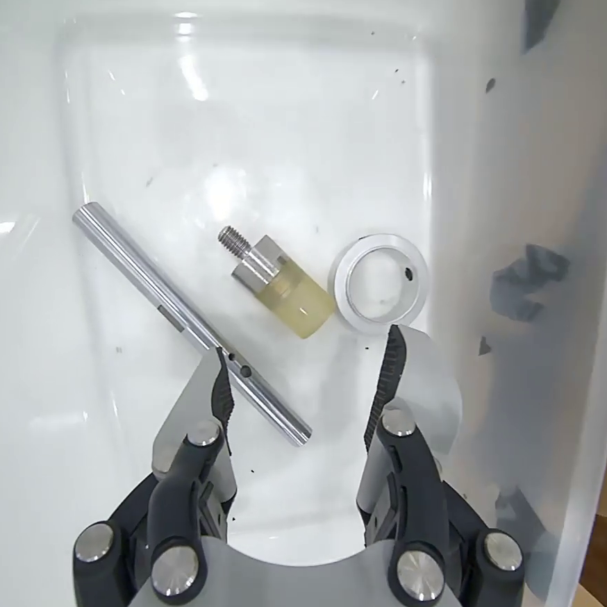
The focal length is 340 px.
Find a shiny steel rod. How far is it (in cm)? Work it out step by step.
Position in the image: (103, 231)
Edges: (80, 207), (307, 439)
Span in pixels = sqrt((307 - 80)^2 + (439 - 207)^2) = 325 px
Real span ≈ 15.8 cm
Depth = focal length * real span / span in pixels = 340 * 15.8 / 325 = 16.5 cm
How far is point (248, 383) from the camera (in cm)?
17.8
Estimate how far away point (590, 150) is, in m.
0.105
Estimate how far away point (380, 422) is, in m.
0.091
